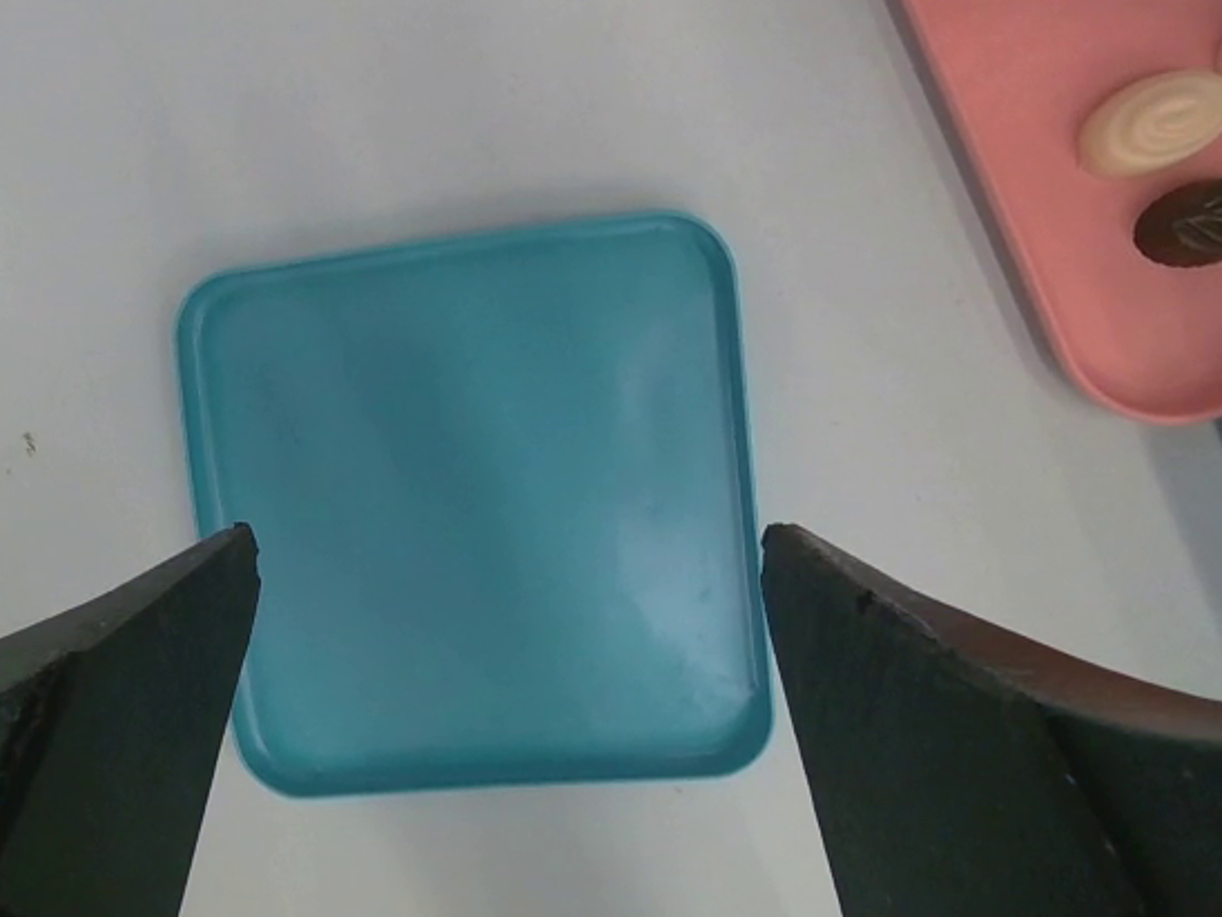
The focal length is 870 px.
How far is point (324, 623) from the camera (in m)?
0.312
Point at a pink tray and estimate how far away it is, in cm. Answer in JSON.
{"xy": [1046, 1], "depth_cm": 25.6}
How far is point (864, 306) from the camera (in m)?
0.277
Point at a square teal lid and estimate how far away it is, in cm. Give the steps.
Pixel: (476, 440)
Opposite edges: (449, 238), (497, 781)
Size in the image = sqrt((497 - 449)^2 + (781 - 238)^2) = 545 px
Physical size: about 19.0 cm
Distance from the camera = focal length * physical size / size in the image = 870 * 19.0 / 545 = 30.3 cm
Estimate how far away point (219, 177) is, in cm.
29.5
